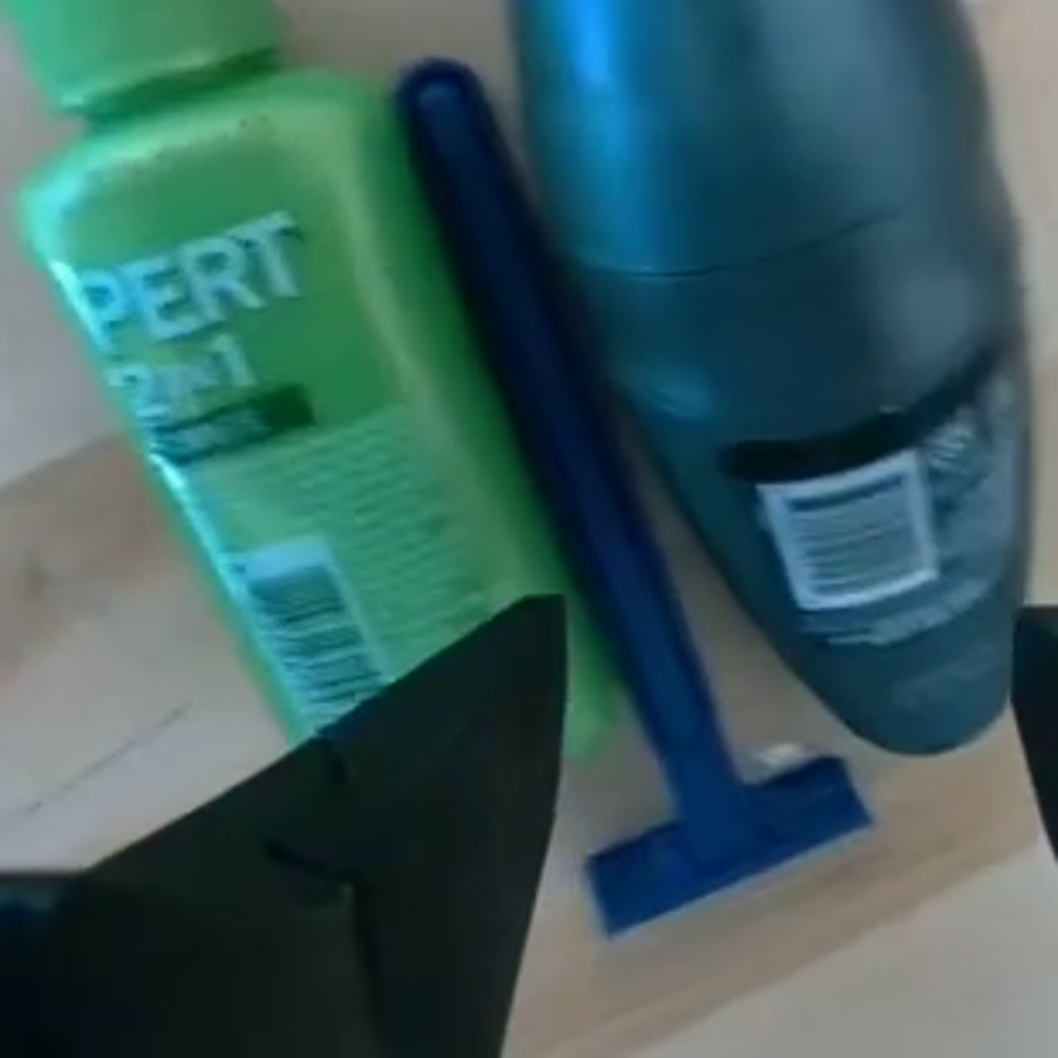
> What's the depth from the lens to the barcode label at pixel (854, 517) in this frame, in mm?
around 114 mm
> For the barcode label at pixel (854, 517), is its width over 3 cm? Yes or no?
no
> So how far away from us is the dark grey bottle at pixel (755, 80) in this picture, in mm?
around 88 mm
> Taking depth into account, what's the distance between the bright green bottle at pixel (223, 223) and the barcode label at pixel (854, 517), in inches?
around 2.6 in
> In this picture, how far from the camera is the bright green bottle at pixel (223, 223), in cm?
around 9.9 cm
